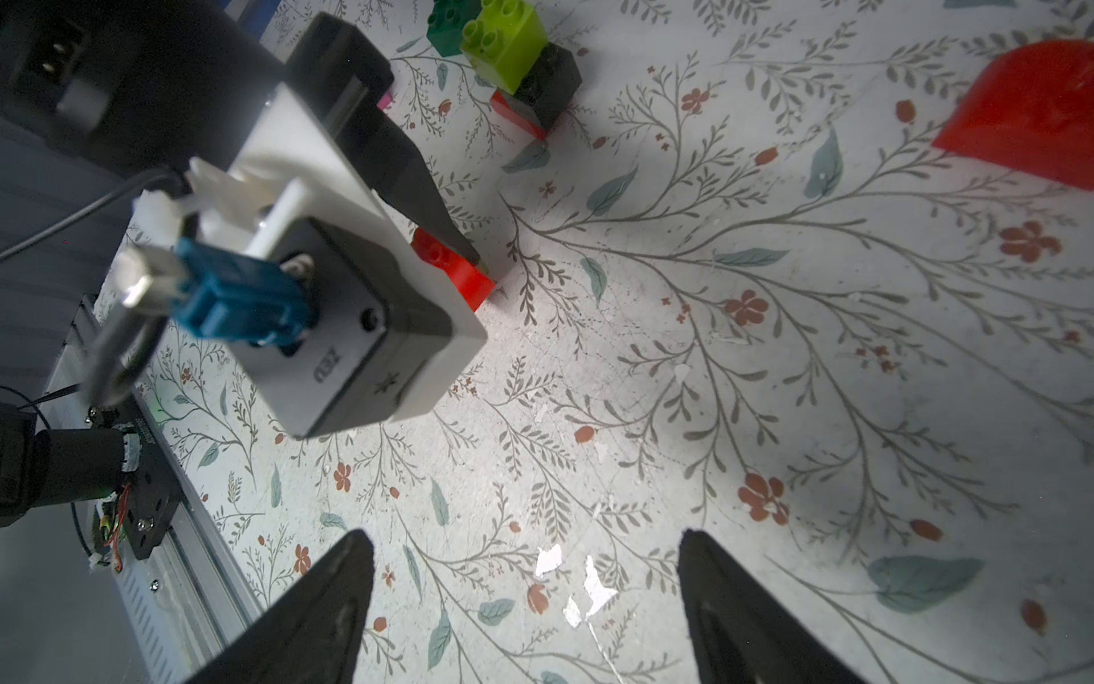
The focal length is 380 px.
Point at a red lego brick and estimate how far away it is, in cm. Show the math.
Position in the image: (530, 126)
Opposite edges: (492, 96), (542, 140)
Apparent span = sqrt((542 - 492)^2 + (140 - 96)^2) = 67 px
True span: about 4.0 cm
Depth = focal length * true span / apparent span = 380 * 4.0 / 67 = 22.7 cm
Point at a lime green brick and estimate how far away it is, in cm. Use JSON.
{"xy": [503, 44], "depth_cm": 19.0}
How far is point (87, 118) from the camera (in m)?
0.108
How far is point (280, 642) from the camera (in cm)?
6.2
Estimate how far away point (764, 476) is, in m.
0.161
